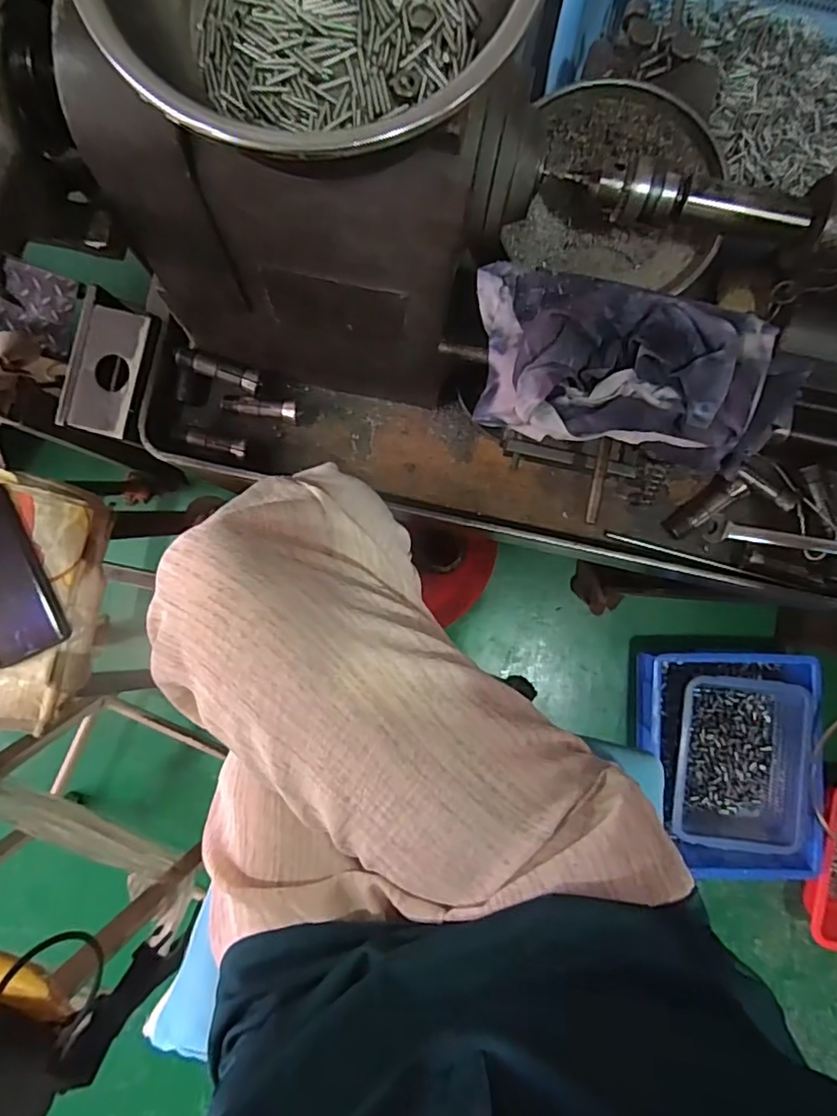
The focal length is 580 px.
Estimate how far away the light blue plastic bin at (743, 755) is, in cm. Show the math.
Endpoints: (743, 678), (743, 852)
Physical span ≈ 33.8 cm
Span in pixels = 852 − 678 = 174 px
Depth = focal length × physical span ÷ span in pixels = 580 × 33.8 ÷ 174 = 112.7 cm
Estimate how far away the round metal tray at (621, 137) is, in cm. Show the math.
Endpoints: (500, 237), (722, 237)
Physical span ≈ 14.4 cm
Span in pixels = 722 − 500 = 222 px
Depth = focal length × physical span ÷ span in pixels = 580 × 14.4 ÷ 222 = 37.6 cm
